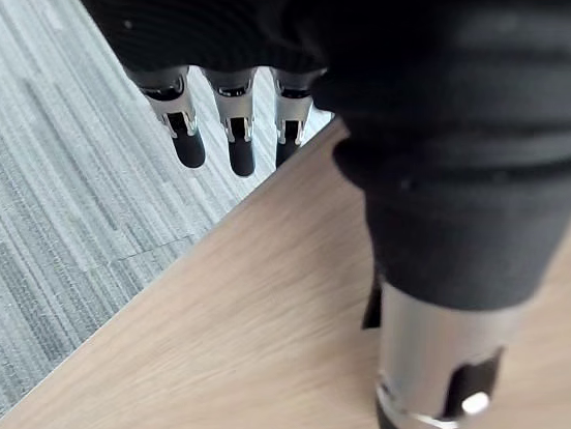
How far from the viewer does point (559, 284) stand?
0.189ft

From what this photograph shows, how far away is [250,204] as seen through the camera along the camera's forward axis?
0.075 metres

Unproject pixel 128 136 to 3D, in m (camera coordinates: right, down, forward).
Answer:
(-0.458, -0.227, 0.916)

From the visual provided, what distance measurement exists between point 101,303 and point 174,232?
0.271 metres

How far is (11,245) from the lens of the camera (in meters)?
0.555

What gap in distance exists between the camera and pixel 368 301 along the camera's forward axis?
7.0 cm

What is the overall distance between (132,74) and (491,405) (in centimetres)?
13.6

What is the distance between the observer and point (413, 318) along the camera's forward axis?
62 mm

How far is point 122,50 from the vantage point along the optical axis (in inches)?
3.31

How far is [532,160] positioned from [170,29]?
0.076m

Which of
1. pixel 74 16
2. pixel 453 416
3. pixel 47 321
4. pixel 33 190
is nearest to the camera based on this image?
pixel 453 416

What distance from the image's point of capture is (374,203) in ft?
0.190

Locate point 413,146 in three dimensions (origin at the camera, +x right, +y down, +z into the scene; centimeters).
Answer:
(2.0, -1.0, 5.0)

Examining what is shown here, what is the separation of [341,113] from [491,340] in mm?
52

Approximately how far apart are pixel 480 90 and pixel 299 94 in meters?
0.110

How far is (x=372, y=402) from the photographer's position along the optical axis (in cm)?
7.2

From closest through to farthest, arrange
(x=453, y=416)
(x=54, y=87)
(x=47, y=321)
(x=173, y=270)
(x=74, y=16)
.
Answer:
(x=453, y=416)
(x=173, y=270)
(x=47, y=321)
(x=54, y=87)
(x=74, y=16)

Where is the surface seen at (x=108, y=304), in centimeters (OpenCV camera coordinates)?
(-36.1, 18.2, 62.0)

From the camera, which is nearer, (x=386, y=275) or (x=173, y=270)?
(x=386, y=275)

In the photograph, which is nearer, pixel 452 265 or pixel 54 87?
pixel 452 265

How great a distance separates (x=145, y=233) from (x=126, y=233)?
0.046m

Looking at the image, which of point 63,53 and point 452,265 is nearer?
point 452,265

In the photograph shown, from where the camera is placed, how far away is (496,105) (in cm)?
4.4
